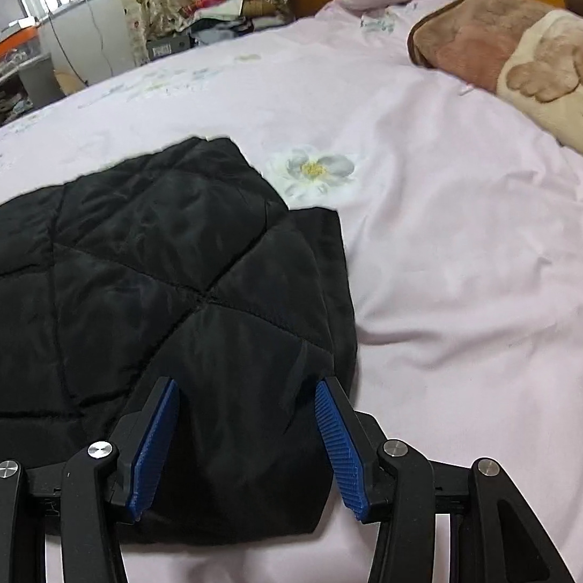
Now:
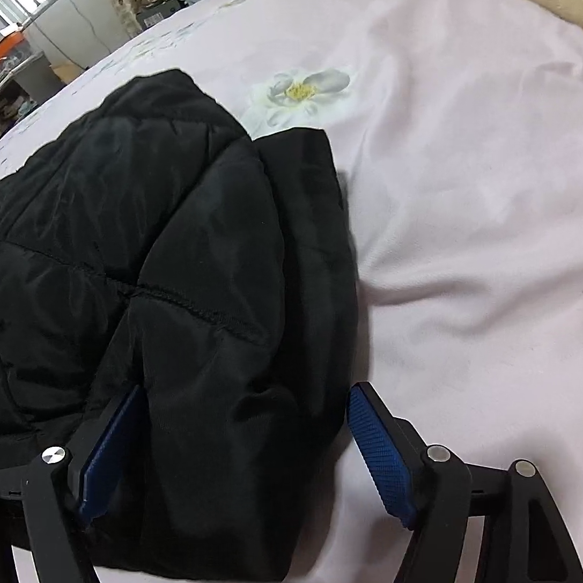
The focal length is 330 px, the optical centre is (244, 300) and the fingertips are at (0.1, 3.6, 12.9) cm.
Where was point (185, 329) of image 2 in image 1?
[248, 340]
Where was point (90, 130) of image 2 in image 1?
[162, 176]
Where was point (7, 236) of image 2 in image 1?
[77, 244]
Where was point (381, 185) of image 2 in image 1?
[374, 260]
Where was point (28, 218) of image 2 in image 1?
[102, 232]
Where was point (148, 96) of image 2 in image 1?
[212, 160]
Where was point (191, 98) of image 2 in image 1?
[246, 171]
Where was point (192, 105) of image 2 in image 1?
[248, 178]
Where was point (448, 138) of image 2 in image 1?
[425, 229]
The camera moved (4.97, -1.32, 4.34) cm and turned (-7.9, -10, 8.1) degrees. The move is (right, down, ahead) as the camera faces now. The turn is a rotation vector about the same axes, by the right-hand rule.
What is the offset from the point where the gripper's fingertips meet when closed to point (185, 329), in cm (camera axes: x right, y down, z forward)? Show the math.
In image 1: (248, 340)
Lens distortion: small
Without the rotation = (248, 340) rotated by (7.9, 10, -8.1) degrees = (308, 290)
Shift in x = 308 - 185 = 123 px
Pixels from centre = 308 - 244 = 64 px
Depth = (focal length * move right - pixels from centre * move ahead) / shift = (330 * 4.97 - 64 * 4.34) / 123 = (1640.1 - 277.76) / 123 = 1362.34 / 123 = 11.1 cm
Right of the camera = (x - centre x) * depth / focal length = (185 - 244) * 11.1 / 330 = -2.0 cm
Down from the camera = (y - centre y) * depth / focal length = (329 - 300) * 11.1 / 330 = 1.0 cm
From the fingertips = (right, down, depth) - fingertips = (-2.0, 1.0, 11.1) - (0.1, 3.6, 12.9) = (-2.1, -2.6, -1.8) cm
Would closing now pinch that exact spot? no
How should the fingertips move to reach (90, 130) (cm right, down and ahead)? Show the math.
In image 1: (162, 176)
Lens distortion: too large to triangulate
Depth ~ 14.0 cm
Right of the camera ~ -7.9 cm
Down from the camera ~ -8.8 cm
From the fingertips = (right, down, depth) - fingertips = (-7.9, -8.8, 14.0) - (0.1, 3.6, 12.9) = (-8.0, -12.4, 1.1) cm
Would closing now pinch that exact spot? no
